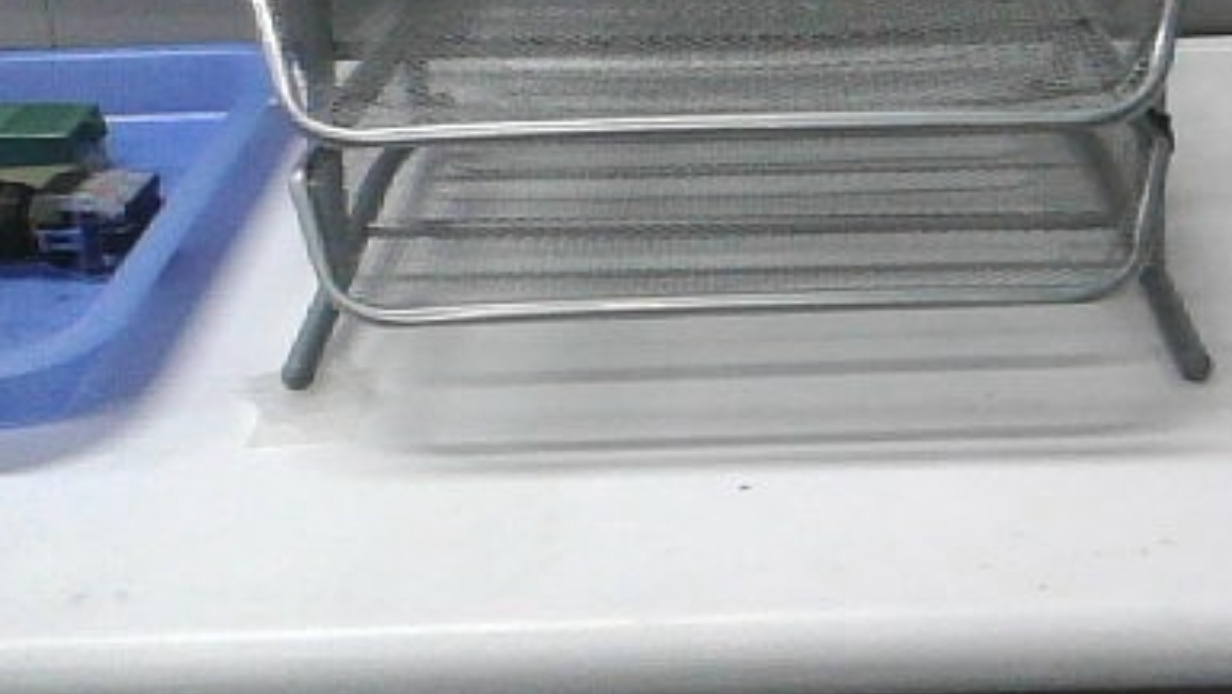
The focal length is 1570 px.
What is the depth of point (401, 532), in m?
0.430
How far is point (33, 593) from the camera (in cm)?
40.7
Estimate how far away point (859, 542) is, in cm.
42.2
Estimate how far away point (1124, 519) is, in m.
0.428
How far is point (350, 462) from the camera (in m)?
0.464
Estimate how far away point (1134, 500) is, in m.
0.435
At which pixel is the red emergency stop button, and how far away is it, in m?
(72, 219), 0.570 m
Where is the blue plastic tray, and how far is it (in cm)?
(14, 350), 53.6 cm
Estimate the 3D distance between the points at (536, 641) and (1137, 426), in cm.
19.1
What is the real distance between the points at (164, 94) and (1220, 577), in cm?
54.9
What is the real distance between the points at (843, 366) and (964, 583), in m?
0.123
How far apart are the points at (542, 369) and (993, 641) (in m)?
0.192
